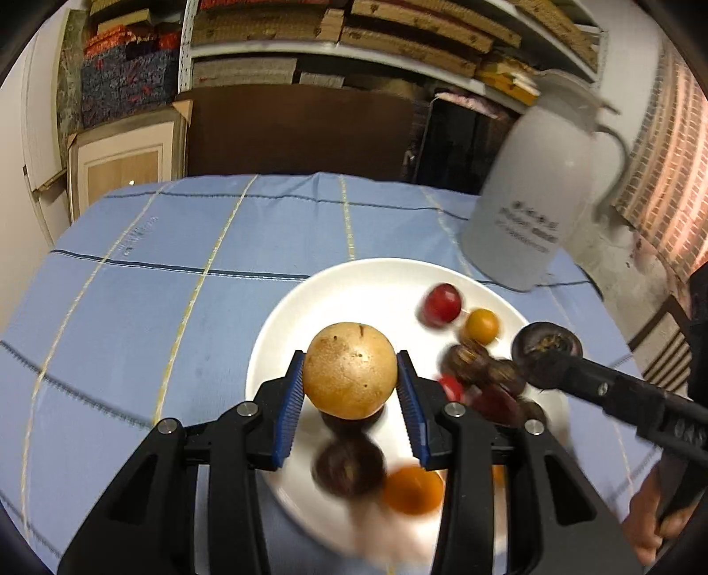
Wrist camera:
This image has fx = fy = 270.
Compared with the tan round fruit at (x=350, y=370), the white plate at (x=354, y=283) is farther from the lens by 14.0 cm.
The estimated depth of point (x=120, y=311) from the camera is 19.7 cm.
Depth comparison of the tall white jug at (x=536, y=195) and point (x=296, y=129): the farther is point (x=296, y=129).
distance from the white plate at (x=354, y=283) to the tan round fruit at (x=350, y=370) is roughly 14.5 cm
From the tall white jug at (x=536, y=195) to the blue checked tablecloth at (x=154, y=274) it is 43.5 cm.
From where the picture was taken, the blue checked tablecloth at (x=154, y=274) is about 23.8 cm away.
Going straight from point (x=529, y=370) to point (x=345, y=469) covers 11.2 cm.
